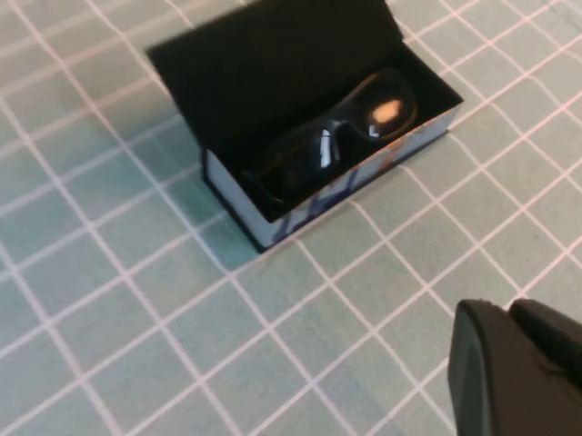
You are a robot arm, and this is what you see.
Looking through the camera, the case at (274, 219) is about 31.1 centimeters away.
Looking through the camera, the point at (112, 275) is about 32.2 centimeters away.
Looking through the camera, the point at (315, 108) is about 34.7 centimeters away.
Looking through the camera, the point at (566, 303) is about 34.7 centimeters away.
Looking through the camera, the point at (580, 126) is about 41.3 centimeters away.
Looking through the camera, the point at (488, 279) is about 34.8 centimeters away.
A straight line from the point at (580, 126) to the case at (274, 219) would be 25.7 centimeters long.
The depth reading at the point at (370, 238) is 35.1 centimeters.
